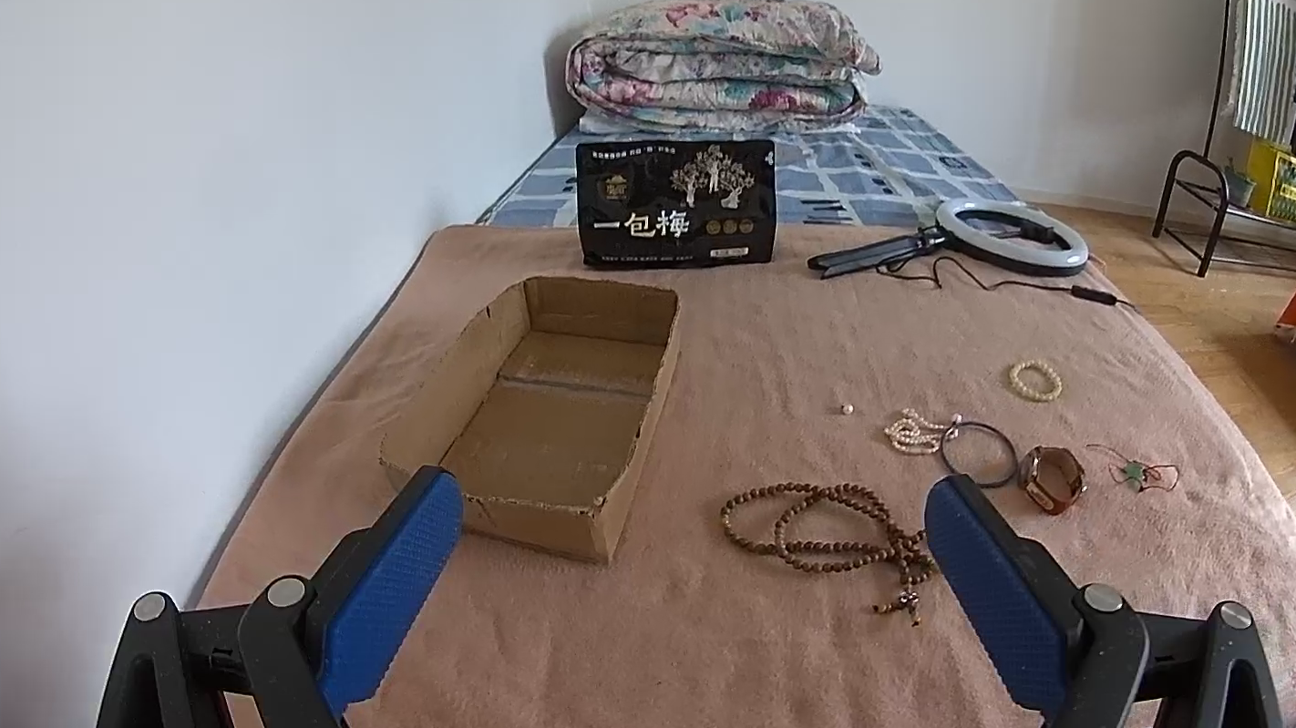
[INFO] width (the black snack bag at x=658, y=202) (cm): 14.8
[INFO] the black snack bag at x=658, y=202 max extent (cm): 23.4
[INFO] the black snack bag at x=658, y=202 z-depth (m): 0.653
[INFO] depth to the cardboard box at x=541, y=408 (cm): 46.3
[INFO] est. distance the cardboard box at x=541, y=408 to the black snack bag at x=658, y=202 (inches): 11.7
